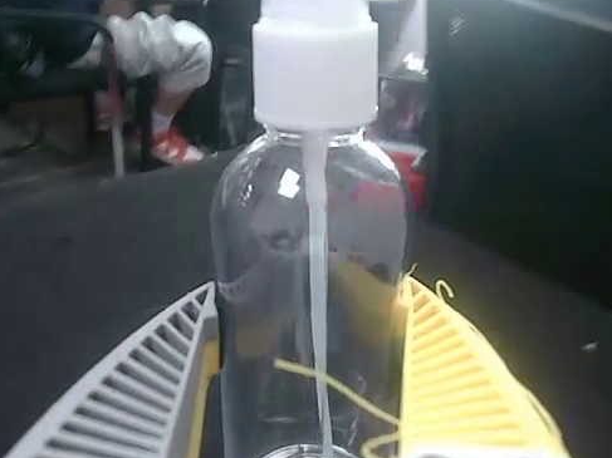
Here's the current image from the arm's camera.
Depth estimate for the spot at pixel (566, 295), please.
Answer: I'd say 42.4 centimetres.
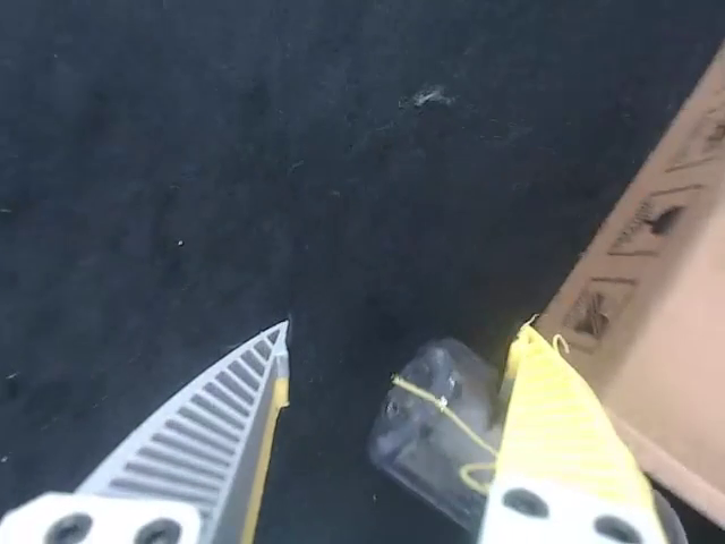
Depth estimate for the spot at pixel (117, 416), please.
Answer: I'd say 15.7 centimetres.
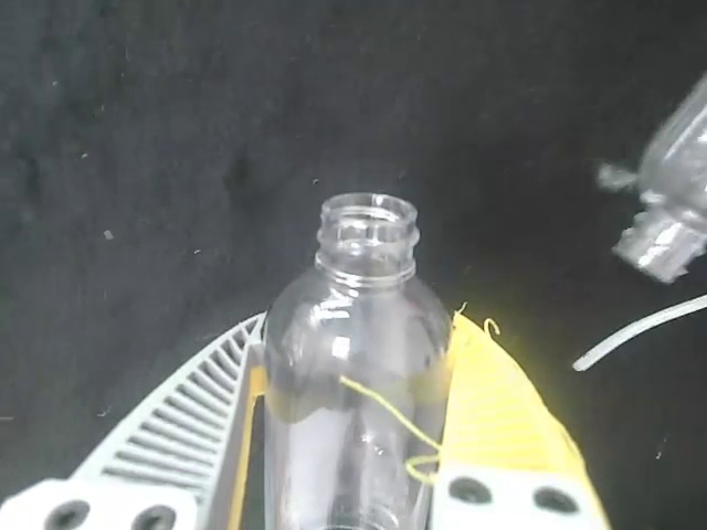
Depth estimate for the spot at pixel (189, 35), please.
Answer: I'd say 15.7 centimetres.
